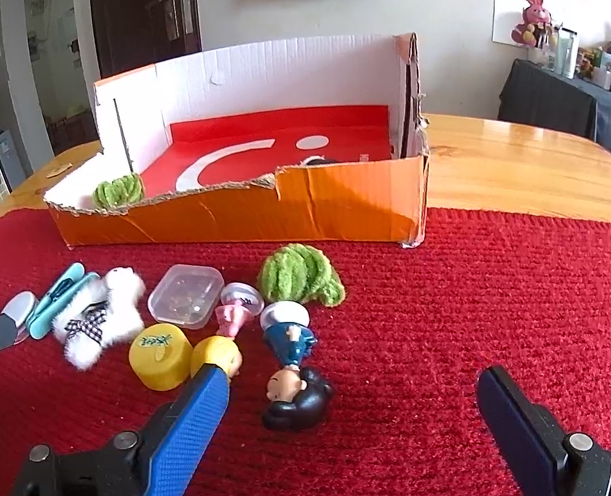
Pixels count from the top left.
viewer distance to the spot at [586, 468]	0.04 meters.
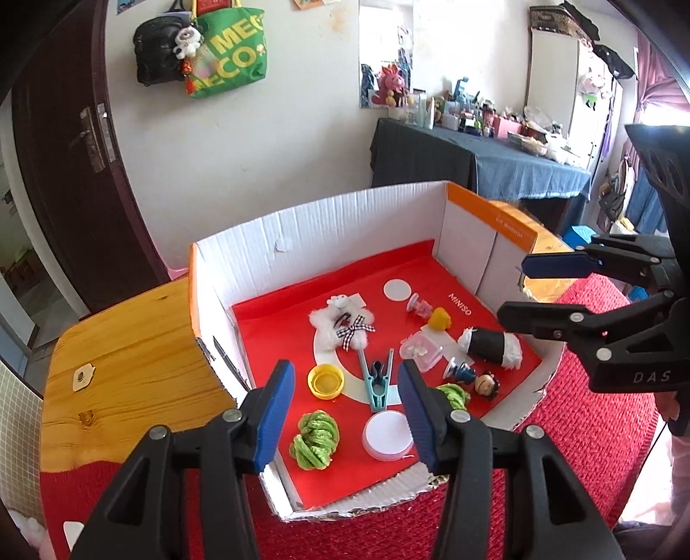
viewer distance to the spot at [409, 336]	0.24 meters.
